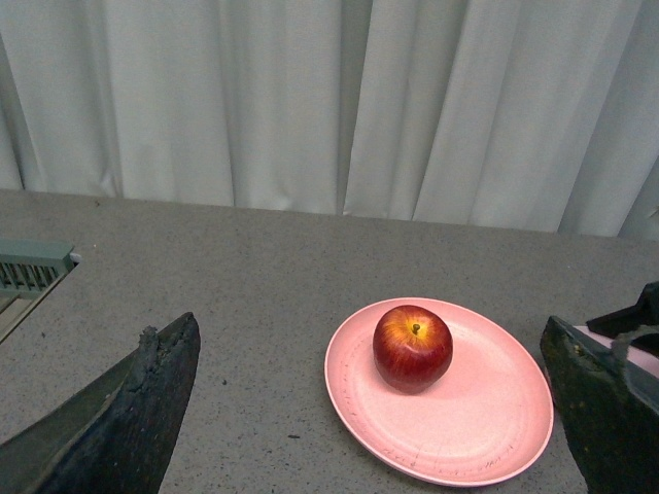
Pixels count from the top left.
* **the plate near 463,413 observed depth:** 41 centimetres.
* **the apple near 412,349 z distance from camera:** 38 centimetres.
* **estimated depth of pixel 27,256:** 58 centimetres.
* **farther item, pixel 187,48 vs pixel 263,428:** Pixel 187,48.
* **pixel 288,191 rearward offset from pixel 552,338:** 63 centimetres.
* **camera-nearest of pixel 265,417 and pixel 470,278:** Pixel 265,417.
* **true distance the plate near 463,413 to the apple near 412,349:** 9 centimetres.
* **direct distance pixel 265,417–pixel 187,48:** 53 centimetres.
